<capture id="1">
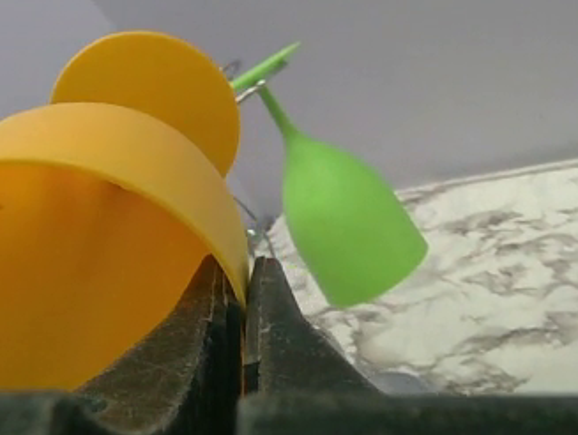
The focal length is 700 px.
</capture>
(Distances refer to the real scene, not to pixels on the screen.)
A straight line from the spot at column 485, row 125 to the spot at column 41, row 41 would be 58.8 centimetres long.
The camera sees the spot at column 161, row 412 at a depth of 6.9 centimetres.
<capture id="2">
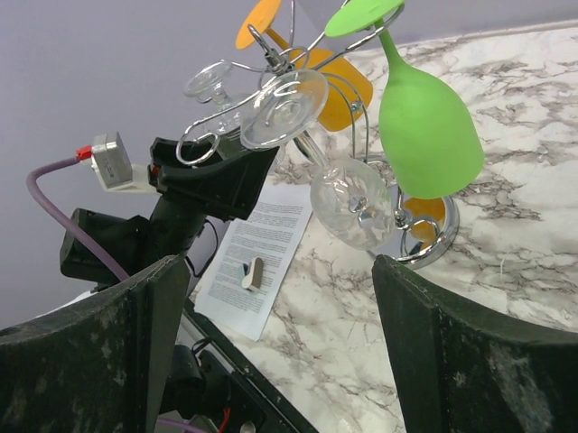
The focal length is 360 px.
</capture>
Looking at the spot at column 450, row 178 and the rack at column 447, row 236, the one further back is the rack at column 447, row 236.
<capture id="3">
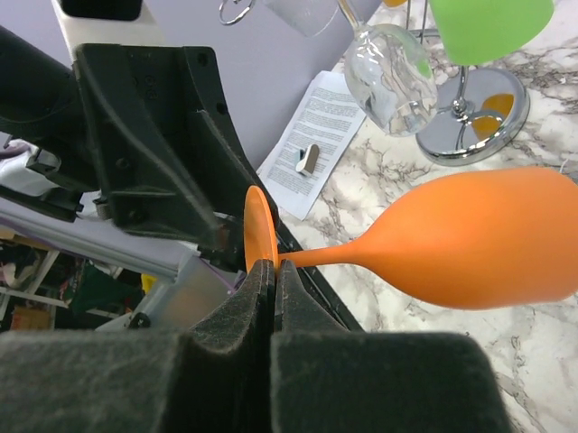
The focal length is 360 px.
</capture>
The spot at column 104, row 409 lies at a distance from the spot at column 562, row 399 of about 41.3 centimetres.
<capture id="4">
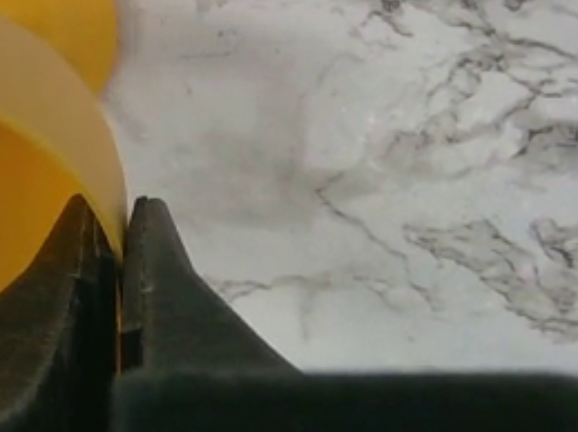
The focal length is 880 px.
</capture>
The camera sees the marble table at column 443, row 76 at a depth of 28.5 centimetres.
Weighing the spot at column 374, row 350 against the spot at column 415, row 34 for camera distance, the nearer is the spot at column 415, row 34.
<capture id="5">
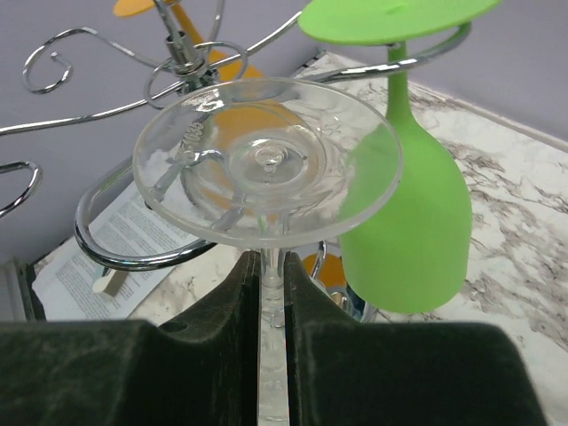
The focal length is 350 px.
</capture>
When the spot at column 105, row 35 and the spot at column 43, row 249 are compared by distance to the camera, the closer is the spot at column 105, row 35.
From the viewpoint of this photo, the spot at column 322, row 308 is 8.4 centimetres away.
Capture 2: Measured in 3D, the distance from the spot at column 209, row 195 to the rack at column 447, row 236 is 32.3 centimetres.
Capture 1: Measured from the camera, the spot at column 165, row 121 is 26.4 centimetres away.
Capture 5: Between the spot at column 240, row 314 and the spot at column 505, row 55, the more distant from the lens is the spot at column 505, row 55.
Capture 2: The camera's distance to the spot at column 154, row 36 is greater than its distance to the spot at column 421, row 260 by 16.0 centimetres.
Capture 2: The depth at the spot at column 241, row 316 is 65.4 centimetres.
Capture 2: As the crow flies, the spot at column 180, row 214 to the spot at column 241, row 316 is 33.5 centimetres.
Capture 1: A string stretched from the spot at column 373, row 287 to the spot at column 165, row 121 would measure 23.7 centimetres.
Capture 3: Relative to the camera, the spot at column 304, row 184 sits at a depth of 69.1 centimetres.
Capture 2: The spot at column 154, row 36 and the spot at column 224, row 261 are 45.9 centimetres apart.
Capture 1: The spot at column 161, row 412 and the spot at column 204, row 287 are 5.2 centimetres apart.
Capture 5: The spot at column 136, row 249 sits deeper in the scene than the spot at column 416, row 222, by 38.3 centimetres.
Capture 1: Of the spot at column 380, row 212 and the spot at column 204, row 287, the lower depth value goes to the spot at column 204, row 287.
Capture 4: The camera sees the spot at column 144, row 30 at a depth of 27.7 centimetres.
